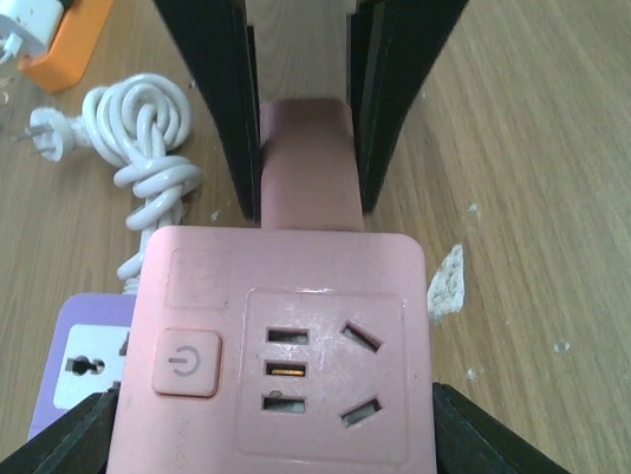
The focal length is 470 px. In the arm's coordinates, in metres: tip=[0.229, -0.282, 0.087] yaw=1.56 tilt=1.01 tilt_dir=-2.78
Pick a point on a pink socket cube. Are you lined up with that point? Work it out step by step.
Pink socket cube: pixel (283, 368)
Going straight down, the gripper lands at: (272, 419)
Error right in the image ≈ 0.009 m
Error up in the image ≈ 0.007 m
Image right, in the arm's axes = (cos(yaw), sin(yaw)) = (cos(1.56), sin(1.56)) = (0.011, 1.000)
Image up, in the arm's axes = (-sin(yaw), cos(yaw)) = (-1.000, 0.011)
Move = error right * image right + error up * image up = 0.009 * (0.011, 1.000) + 0.007 * (-1.000, 0.011) = (-0.007, 0.009) m
Target = tip + move = (0.229, -0.282) + (-0.007, 0.009) = (0.222, -0.273) m
Length of the move = sqrt((-0.007)^2 + 0.009^2) = 0.011 m
Lined up (within 0.02 m)? 0.011 < 0.02, so yes
